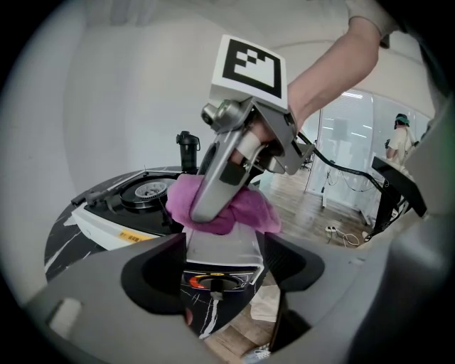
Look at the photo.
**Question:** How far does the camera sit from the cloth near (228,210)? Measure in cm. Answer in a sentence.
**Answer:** Measured from the camera, the cloth near (228,210) is 13.4 centimetres away.

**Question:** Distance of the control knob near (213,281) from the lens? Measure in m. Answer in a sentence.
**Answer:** The distance between the lens and the control knob near (213,281) is 0.077 metres.

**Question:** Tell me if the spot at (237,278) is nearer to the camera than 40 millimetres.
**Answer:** no

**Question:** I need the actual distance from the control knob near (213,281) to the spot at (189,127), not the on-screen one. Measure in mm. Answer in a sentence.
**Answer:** A string stretched from the control knob near (213,281) to the spot at (189,127) would measure 1078 millimetres.

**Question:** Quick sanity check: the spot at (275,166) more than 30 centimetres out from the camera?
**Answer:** no

